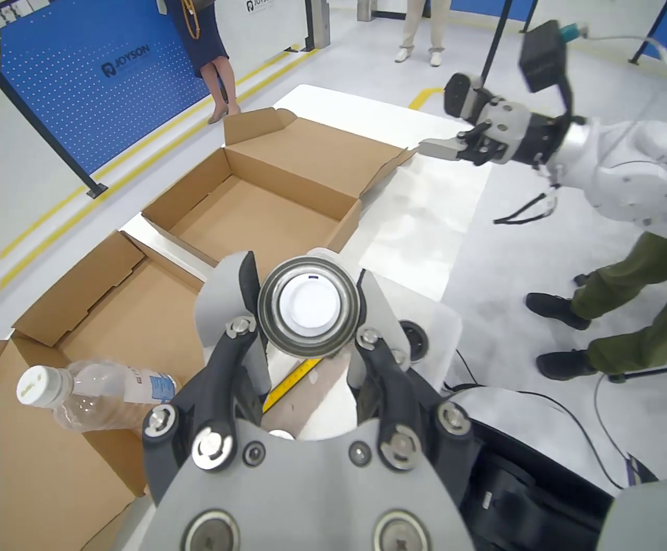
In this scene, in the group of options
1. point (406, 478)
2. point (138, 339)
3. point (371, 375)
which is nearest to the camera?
point (406, 478)

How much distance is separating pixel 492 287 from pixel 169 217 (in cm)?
136.7

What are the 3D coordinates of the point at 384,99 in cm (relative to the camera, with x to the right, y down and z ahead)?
(65.7, -170.0, 232.0)

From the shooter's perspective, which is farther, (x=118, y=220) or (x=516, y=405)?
(x=118, y=220)

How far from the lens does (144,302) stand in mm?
407

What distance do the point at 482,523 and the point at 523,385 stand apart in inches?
24.70

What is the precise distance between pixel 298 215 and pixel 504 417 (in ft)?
2.436

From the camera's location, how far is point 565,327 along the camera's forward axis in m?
1.062

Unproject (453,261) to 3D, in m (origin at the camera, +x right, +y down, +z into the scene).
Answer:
(0.236, -0.028, 0.421)

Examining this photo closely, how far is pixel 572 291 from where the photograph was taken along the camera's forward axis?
3.768ft

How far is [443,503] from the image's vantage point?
5.0 centimetres

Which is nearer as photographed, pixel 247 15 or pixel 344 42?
pixel 247 15

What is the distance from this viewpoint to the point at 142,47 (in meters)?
1.660

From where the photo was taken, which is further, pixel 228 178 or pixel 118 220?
pixel 118 220

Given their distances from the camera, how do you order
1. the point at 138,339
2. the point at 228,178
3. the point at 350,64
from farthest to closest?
the point at 350,64 → the point at 228,178 → the point at 138,339

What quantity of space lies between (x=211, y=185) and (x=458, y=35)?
4506 mm

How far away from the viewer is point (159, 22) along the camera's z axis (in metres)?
1.663

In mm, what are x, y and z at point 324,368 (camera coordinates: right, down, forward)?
(13, 124, 343)

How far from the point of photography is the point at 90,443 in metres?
0.253

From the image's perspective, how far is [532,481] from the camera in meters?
0.600

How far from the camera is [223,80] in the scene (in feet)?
6.604

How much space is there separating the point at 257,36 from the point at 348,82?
1.096m

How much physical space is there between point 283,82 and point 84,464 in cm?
337.3
